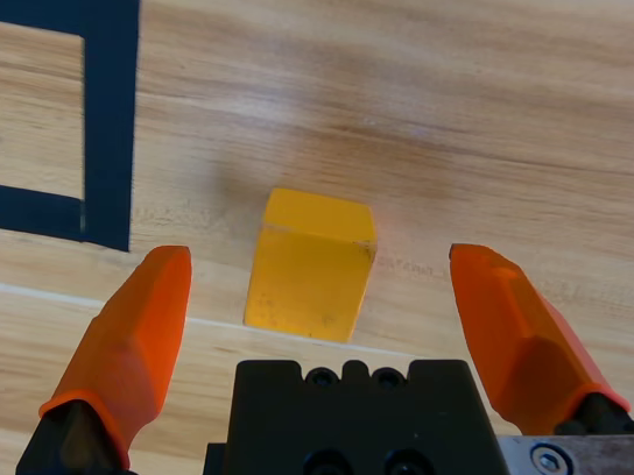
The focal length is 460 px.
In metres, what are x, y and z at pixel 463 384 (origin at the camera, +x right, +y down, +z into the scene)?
(0.026, 0.026, 0.081)

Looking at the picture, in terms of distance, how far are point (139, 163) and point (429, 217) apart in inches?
4.59

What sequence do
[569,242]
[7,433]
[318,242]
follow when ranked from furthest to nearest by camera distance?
1. [7,433]
2. [569,242]
3. [318,242]

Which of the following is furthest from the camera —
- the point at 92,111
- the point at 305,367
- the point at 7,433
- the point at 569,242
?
the point at 7,433

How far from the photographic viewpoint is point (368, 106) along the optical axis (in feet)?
0.548

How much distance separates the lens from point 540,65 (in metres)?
0.161

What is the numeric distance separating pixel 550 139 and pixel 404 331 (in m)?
0.099

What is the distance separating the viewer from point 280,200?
0.166 meters

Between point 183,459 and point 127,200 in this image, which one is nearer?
point 127,200

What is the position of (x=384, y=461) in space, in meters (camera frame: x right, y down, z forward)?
(0.010, 0.033, 0.068)

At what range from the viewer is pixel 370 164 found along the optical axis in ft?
0.577

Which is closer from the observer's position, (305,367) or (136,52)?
(136,52)

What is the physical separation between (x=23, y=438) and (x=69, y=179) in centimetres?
15.4

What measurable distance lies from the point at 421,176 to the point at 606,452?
0.116 metres

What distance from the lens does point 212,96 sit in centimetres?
16.6

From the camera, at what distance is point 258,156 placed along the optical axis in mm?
175

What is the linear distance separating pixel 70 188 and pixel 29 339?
0.083 meters

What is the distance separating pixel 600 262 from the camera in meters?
0.193

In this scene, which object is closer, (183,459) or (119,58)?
(119,58)

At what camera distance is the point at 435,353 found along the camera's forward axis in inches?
8.36

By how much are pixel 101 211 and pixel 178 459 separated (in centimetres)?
14.3

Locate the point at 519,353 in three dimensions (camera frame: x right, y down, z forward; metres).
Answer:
(0.048, 0.027, 0.109)

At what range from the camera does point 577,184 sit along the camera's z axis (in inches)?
7.04
